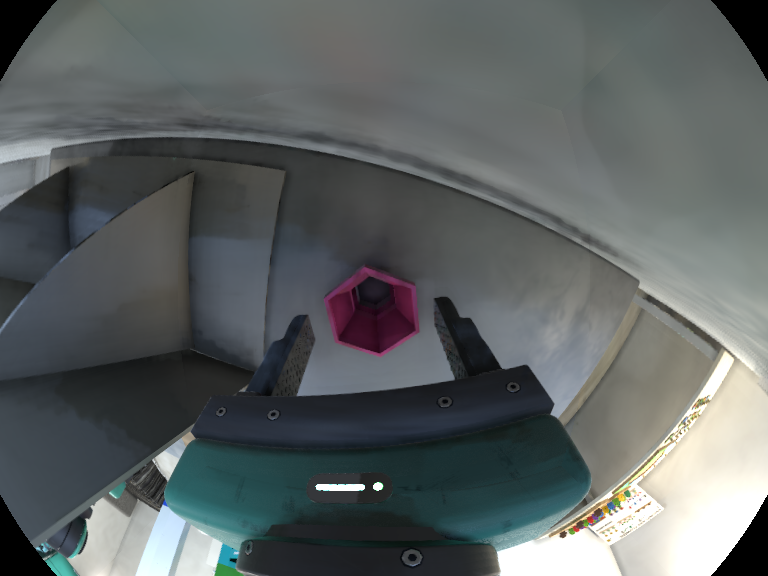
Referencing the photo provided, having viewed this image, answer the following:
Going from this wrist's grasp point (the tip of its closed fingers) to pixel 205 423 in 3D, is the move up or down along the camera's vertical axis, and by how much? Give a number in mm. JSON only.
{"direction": "down", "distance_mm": 24}

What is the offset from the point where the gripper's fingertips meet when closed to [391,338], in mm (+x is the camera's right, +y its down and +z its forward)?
(13, 15, 17)

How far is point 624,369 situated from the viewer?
1131 millimetres

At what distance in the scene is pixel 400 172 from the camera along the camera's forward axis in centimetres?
17.4

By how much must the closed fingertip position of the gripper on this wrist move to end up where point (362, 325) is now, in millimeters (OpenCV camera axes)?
(-8, 7, 25)

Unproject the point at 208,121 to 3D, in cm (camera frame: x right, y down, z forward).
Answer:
(-13.3, -12.6, 13.9)

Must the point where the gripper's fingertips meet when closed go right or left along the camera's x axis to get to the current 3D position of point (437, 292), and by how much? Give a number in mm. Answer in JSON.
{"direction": "right", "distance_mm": 51}

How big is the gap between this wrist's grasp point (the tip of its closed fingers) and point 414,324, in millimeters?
30

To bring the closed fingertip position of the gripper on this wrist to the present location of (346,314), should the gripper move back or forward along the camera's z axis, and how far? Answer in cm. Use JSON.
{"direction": "forward", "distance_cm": 2.0}

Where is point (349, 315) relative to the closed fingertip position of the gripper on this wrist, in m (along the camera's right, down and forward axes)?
(-0.017, 0.000, 0.023)

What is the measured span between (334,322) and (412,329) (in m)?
0.052

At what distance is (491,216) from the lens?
0.612 ft

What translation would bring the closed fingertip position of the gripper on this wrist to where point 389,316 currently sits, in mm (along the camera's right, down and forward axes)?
(12, 1, 28)

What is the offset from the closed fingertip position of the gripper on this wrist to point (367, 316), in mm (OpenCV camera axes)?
(-5, 1, 33)

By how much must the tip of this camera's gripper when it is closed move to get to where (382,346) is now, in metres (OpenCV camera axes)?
(0.007, 0.021, 0.018)

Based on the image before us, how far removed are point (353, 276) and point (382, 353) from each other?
5.9cm

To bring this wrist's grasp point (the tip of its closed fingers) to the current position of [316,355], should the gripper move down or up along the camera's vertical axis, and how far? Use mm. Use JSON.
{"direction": "down", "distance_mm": 42}

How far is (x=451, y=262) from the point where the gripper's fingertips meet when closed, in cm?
8.1

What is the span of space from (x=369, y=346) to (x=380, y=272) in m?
0.056

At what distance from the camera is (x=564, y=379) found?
26.3 centimetres
